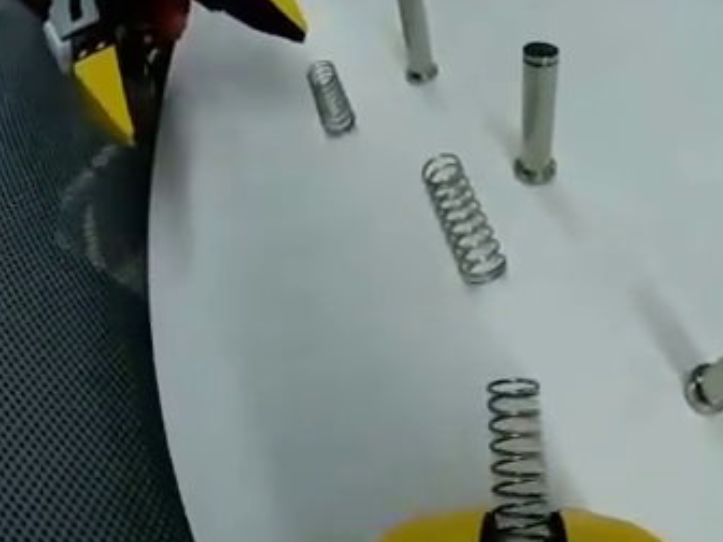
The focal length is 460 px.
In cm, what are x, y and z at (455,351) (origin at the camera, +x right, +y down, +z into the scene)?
(3.0, 2.6, 14.3)

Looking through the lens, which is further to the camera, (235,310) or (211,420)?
(235,310)

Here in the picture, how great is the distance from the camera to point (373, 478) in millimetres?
130

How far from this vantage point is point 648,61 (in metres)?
0.20

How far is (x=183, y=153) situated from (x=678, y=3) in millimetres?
344

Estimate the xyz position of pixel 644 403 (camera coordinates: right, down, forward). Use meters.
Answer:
(0.084, 0.040, 0.114)

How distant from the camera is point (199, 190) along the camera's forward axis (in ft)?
0.75

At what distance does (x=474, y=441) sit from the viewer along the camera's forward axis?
0.13 metres

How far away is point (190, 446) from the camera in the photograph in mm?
157

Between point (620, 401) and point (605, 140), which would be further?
point (605, 140)

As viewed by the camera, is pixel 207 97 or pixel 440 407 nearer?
pixel 440 407

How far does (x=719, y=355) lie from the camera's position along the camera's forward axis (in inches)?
4.42

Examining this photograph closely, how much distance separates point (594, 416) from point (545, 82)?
0.11 metres

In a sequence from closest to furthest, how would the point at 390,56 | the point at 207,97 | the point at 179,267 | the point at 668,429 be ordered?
1. the point at 668,429
2. the point at 179,267
3. the point at 390,56
4. the point at 207,97

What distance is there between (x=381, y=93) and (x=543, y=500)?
199mm

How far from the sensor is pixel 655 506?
0.320ft

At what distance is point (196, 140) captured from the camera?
0.26m

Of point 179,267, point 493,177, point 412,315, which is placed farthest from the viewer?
point 179,267

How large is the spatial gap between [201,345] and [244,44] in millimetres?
240

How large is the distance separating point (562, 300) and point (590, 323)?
1.3cm

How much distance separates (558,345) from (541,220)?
0.05 m

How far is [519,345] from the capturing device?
0.14 m

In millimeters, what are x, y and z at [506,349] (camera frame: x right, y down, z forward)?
(46, 25, 138)
